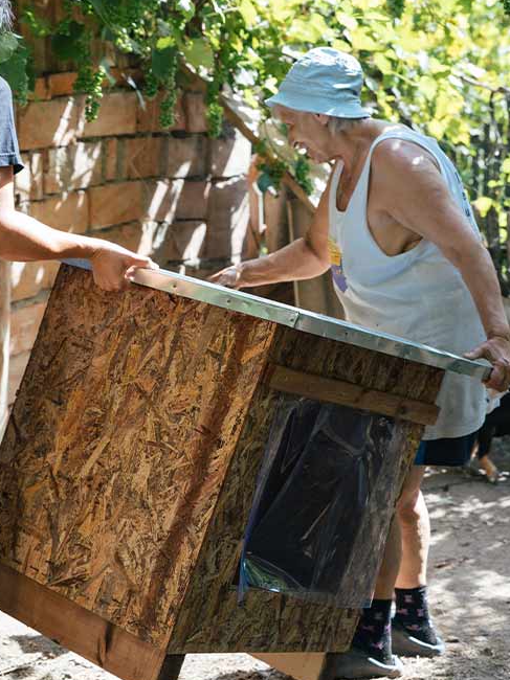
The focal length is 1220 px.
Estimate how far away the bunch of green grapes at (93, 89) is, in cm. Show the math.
Endpoints: (95, 63), (87, 121)
Real size ~ 20.5 cm
Size in the image = sqrt((95 - 87)**2 + (121 - 63)**2) = 59 px
Distance = focal length * real size / size in the image = 1220 * 20.5 / 59 = 423.9 cm
